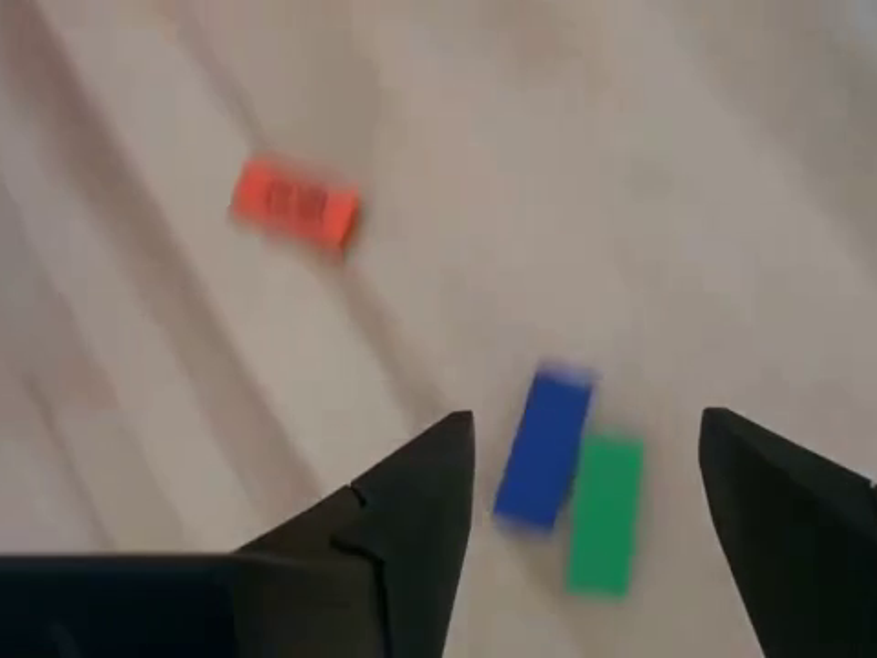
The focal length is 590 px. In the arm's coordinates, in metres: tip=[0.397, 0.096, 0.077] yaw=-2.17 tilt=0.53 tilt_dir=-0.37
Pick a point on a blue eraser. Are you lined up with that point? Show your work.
Blue eraser: pixel (545, 454)
Spot straight below the gripper: (594, 429)
Gap right in the image: about -0.015 m
Gap up in the image: about -0.008 m
Image right, in the arm's axes = (cos(yaw), sin(yaw)) = (cos(-2.17), sin(-2.17)) = (-0.564, -0.826)
Image up, in the arm's axes = (-sin(yaw), cos(yaw)) = (0.826, -0.564)
Move = gap right * image right + gap up * image up = -0.015 * (-0.564, -0.826) + (-0.008) * (0.826, -0.564) = (0.002, 0.017) m
Target = tip + move = (0.397, 0.096) + (0.002, 0.017) = (0.399, 0.113) m
Length of the move = sqrt(0.002^2 + 0.017^2) = 0.017 m
Lined up (within 0.02 m)? 0.017 < 0.02, so yes
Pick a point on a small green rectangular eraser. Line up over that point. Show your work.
Small green rectangular eraser: pixel (605, 505)
Spot straight below the gripper: (594, 429)
Gap right in the image: about 0.004 m
Gap up in the image: about -0.023 m
Image right, in the arm's axes = (cos(yaw), sin(yaw)) = (cos(-2.17), sin(-2.17)) = (-0.564, -0.826)
Image up, in the arm's axes = (-sin(yaw), cos(yaw)) = (0.826, -0.564)
Move = gap right * image right + gap up * image up = 0.004 * (-0.564, -0.826) + (-0.023) * (0.826, -0.564) = (-0.021, 0.010) m
Target = tip + move = (0.397, 0.096) + (-0.021, 0.010) = (0.376, 0.106) m
Length of the move = sqrt((-0.021)^2 + 0.010^2) = 0.023 m
Lined up to begin with (within 0.02 m)? 0.023 >= 0.02, so no
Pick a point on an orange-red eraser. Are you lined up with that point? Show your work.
Orange-red eraser: pixel (293, 203)
Spot straight below the gripper: (594, 429)
Gap right in the image: about -0.103 m
Gap up in the image: about 0.077 m
Image right, in the arm's axes = (cos(yaw), sin(yaw)) = (cos(-2.17), sin(-2.17)) = (-0.564, -0.826)
Image up, in the arm's axes = (-sin(yaw), cos(yaw)) = (0.826, -0.564)
Move = gap right * image right + gap up * image up = -0.103 * (-0.564, -0.826) + 0.077 * (0.826, -0.564) = (0.122, 0.042) m
Target = tip + move = (0.397, 0.096) + (0.122, 0.042) = (0.519, 0.138) m
Length of the move = sqrt(0.122^2 + 0.042^2) = 0.129 m
Lined up (within 0.02 m)? 0.129 >= 0.02, so no
